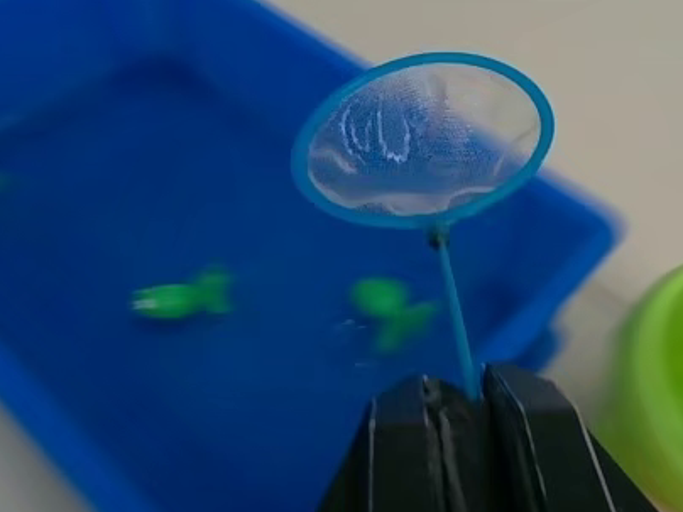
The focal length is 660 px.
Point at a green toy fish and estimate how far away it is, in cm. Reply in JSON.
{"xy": [207, 294], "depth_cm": 29.3}
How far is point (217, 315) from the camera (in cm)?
29.1
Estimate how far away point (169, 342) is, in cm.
28.2
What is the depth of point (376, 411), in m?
0.07
